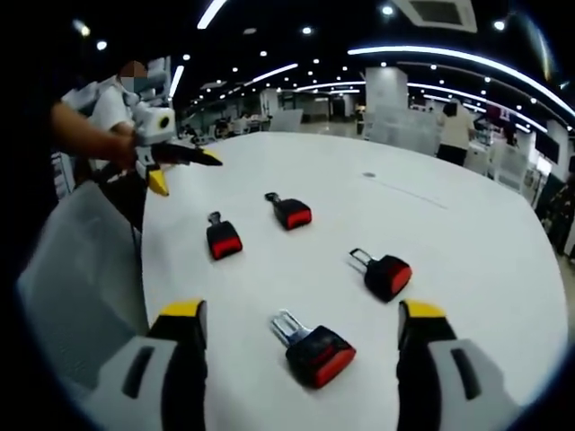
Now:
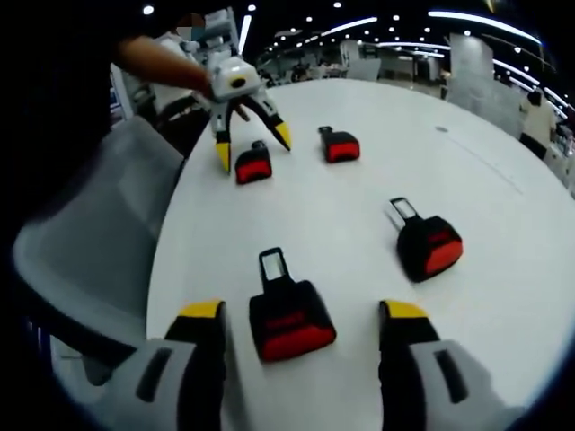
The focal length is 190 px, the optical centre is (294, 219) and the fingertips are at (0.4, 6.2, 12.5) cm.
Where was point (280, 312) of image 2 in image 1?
[314, 352]
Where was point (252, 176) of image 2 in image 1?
[226, 251]
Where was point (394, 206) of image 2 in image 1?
[354, 257]
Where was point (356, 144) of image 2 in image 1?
[308, 210]
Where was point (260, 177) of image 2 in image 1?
[232, 251]
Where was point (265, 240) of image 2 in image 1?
[262, 306]
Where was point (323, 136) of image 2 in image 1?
[275, 205]
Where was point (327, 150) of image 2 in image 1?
[285, 219]
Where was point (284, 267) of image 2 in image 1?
[296, 322]
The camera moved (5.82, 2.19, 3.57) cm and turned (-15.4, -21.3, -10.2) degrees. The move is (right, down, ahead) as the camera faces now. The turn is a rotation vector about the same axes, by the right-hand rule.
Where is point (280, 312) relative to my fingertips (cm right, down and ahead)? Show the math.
Same point in image 1: (314, 352)
Lens distortion: significant, but it mostly cancels in the depth
With the camera's turn undone = (314, 352) rotated by (15.4, 21.3, 10.2) degrees = (364, 301)
Parallax in x = 364 - 280 = 84 px
Pixels from centre = 364 - 294 = 70 px
Depth = (focal length * move right - pixels from centre * move ahead) / parallax = (190 * 5.82 - 70 * 3.57) / 84 = (1105.8 - 249.9) / 84 = 855.9 / 84 = 10.2 cm
Right of the camera ≈ -0.8 cm
Down from the camera ≈ 5.5 cm
Offset = (right, down, depth) - fingertips = (-0.8, 5.5, 10.2) - (0.4, 6.2, 12.5) = (-1.2, -0.7, -2.3) cm
Between the fingers? yes
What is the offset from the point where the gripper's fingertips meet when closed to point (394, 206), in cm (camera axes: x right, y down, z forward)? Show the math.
Same point in image 1: (354, 257)
Lens distortion: too large to triangulate
Depth by eye ≈ 16.6 cm
Right of the camera ≈ 9.8 cm
Down from the camera ≈ -1.3 cm
Offset = (right, down, depth) - fingertips = (9.8, -1.3, 16.6) - (0.4, 6.2, 12.5) = (9.4, -7.5, 4.1) cm
Between the fingers? no
